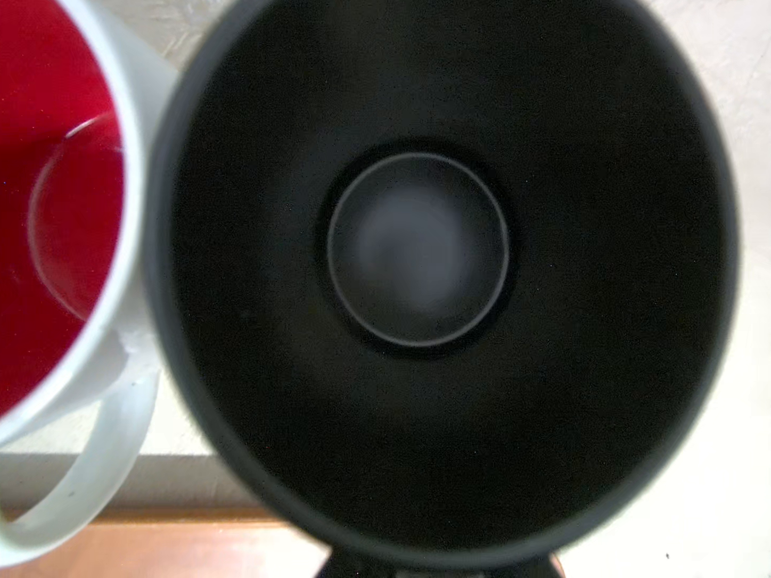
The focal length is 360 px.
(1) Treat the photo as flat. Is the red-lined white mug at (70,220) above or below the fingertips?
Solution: above
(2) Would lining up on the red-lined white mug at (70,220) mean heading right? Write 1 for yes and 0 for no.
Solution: 0
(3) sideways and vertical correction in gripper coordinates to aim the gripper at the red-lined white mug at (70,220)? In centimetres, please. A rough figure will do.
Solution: left: 12, up: 4
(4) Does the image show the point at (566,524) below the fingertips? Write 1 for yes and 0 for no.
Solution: 1
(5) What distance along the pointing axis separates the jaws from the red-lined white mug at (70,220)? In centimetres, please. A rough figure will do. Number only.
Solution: 5
